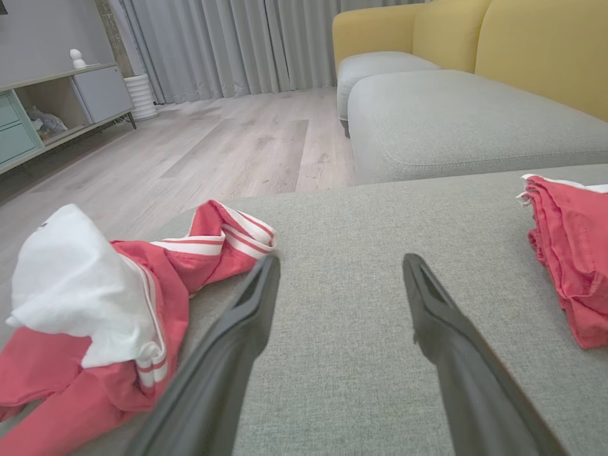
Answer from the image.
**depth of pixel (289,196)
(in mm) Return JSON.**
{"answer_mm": 464}

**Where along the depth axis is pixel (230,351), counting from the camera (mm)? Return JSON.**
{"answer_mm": 69}

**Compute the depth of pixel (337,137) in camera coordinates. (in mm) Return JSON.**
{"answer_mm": 1861}

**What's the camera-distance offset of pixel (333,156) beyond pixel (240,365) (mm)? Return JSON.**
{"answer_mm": 1541}

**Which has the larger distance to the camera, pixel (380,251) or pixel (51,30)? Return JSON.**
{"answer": "pixel (51,30)"}

